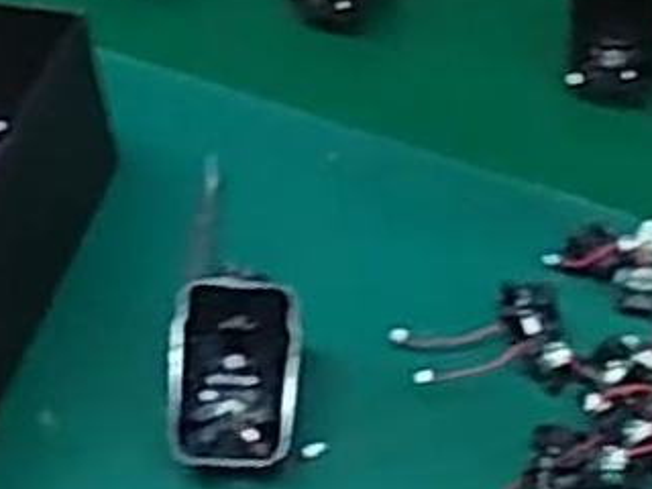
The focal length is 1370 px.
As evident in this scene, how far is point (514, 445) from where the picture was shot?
1.738 feet

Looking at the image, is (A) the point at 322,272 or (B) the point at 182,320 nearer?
(B) the point at 182,320

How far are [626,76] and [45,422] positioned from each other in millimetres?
306

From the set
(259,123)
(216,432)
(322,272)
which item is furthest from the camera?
(259,123)

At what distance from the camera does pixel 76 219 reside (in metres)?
0.60

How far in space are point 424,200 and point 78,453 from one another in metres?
0.19

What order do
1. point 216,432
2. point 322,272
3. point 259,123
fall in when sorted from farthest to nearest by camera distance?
point 259,123, point 322,272, point 216,432

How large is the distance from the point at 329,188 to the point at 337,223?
2.2 centimetres

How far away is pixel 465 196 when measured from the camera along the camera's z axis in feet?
2.03

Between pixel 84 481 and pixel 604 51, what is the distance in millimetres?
310

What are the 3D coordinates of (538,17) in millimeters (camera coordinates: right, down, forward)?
(106, -113, 674)

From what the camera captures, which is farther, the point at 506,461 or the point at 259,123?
the point at 259,123

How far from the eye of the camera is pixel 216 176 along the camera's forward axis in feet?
2.04

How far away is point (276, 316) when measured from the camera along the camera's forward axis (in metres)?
0.53

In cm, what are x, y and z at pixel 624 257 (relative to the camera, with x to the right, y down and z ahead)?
(12.2, 0.6, 55.5)

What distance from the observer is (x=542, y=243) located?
1.947 ft

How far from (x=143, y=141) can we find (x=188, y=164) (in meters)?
0.02

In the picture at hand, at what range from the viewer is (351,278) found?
585 millimetres

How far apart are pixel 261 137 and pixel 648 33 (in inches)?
7.52

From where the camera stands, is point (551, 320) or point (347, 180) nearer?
point (551, 320)

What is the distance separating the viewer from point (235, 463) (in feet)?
1.72

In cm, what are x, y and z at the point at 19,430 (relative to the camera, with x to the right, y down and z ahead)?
(-11.8, 7.2, 55.0)

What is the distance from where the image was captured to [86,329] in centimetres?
57.4
